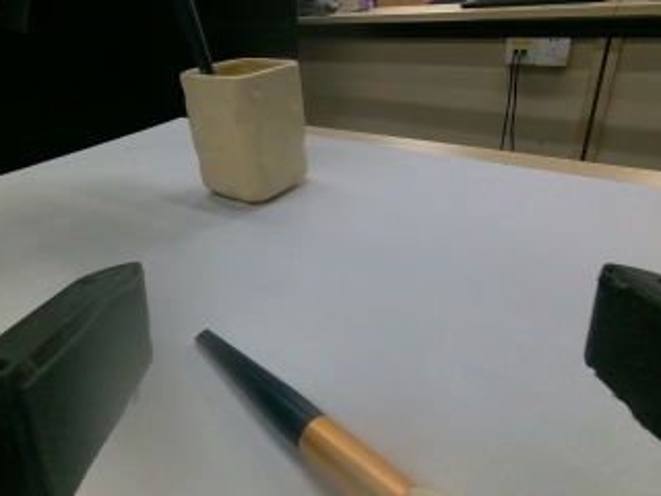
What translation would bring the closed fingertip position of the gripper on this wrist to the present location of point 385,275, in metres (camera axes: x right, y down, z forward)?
(0.027, 0.011, 0.172)

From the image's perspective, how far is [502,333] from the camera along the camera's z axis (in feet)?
0.759

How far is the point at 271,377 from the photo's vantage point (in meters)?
0.202

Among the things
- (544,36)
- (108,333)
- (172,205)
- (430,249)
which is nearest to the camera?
(108,333)

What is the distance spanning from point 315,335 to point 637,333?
0.177 meters

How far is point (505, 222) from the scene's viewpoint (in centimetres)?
33.3

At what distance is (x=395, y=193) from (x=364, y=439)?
0.249 metres

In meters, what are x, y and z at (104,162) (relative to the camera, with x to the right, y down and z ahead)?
(-0.272, -0.103, 0.534)

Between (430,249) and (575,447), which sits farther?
(430,249)

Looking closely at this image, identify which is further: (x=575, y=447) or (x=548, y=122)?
(x=548, y=122)

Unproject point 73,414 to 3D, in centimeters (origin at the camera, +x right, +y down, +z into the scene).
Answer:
(-3.7, 2.4, 6.4)

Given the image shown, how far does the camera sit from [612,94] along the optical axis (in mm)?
1255

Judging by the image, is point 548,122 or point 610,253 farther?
point 548,122

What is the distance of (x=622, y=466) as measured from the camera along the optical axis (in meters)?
0.166

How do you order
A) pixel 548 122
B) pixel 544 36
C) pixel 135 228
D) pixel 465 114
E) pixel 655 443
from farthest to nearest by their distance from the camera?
pixel 465 114 > pixel 548 122 > pixel 544 36 > pixel 135 228 > pixel 655 443

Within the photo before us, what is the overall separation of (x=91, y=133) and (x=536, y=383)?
0.967 meters

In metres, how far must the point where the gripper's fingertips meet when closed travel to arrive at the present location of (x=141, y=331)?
0.052

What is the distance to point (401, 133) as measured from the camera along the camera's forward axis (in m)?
1.629

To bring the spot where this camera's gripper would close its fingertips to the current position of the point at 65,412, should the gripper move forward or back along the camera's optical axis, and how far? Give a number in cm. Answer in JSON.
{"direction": "back", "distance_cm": 5.0}

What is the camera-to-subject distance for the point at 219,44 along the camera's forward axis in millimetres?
1157

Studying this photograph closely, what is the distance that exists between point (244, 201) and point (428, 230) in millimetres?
162

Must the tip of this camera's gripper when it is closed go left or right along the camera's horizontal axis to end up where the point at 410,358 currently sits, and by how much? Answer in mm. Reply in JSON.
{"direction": "right", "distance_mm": 32}

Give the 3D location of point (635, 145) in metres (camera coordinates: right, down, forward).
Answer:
(0.871, -0.293, 1.282)

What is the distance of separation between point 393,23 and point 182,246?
128.3 cm

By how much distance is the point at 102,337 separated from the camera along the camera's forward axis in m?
0.071

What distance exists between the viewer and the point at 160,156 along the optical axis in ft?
1.767

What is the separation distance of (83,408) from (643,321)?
3.61 inches
